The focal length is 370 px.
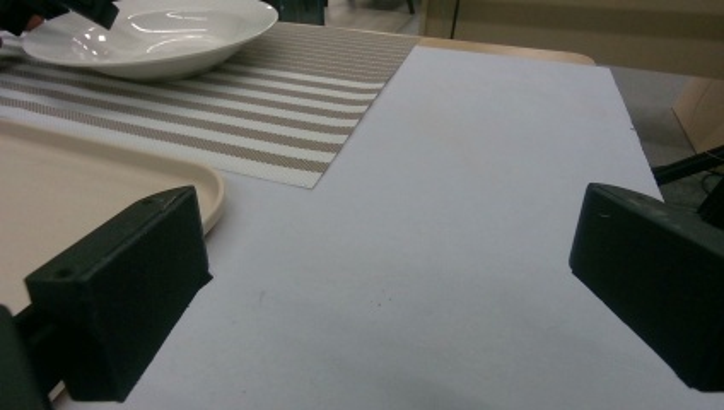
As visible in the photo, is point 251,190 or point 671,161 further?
point 671,161

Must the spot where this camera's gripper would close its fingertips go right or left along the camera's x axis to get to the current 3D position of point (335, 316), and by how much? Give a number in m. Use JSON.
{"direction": "left", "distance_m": 0.019}

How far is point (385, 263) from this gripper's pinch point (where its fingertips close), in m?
0.06

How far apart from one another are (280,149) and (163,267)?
0.18 meters

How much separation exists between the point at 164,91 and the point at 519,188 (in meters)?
0.29

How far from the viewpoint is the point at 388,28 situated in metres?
2.84

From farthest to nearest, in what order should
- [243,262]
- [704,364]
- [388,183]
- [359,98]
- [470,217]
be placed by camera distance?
[359,98], [388,183], [470,217], [243,262], [704,364]

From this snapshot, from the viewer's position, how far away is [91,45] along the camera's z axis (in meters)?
0.35

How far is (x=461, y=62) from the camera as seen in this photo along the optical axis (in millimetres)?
362

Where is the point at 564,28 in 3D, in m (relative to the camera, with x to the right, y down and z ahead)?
(0.707, -0.616, 1.285)

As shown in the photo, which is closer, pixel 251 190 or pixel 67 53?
pixel 251 190

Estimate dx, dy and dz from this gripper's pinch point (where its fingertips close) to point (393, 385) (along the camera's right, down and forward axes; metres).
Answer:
(0.003, 0.057, 0.019)

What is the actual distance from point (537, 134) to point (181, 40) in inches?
14.25

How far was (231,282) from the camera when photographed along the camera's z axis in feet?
0.55

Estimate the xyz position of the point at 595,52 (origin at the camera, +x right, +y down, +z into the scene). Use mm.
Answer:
(826, -539, 1302)

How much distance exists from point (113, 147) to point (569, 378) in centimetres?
26.3

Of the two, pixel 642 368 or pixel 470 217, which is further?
pixel 470 217

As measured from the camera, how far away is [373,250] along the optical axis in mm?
179

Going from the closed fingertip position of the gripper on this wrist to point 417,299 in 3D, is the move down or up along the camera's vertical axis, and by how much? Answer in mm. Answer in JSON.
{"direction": "down", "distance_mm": 34}

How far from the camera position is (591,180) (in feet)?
0.71

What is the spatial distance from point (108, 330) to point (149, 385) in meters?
0.10

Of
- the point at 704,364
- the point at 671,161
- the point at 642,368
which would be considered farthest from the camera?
the point at 671,161

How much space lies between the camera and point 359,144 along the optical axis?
25.1 centimetres

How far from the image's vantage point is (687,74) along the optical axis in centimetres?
126.2

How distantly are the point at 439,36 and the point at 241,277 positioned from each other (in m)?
1.46

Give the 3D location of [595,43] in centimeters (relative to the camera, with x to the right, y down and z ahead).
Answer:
(81.5, -56.2, 128.5)

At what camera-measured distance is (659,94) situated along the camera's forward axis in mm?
1904
